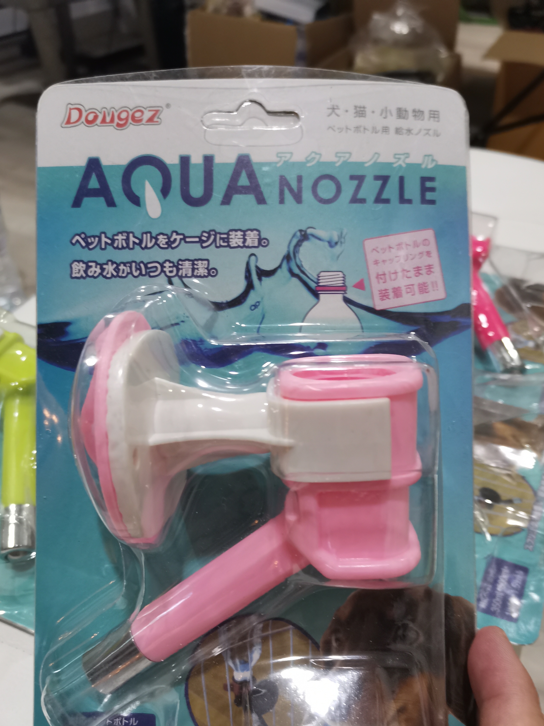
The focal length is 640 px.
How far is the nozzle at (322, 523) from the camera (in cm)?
17.5
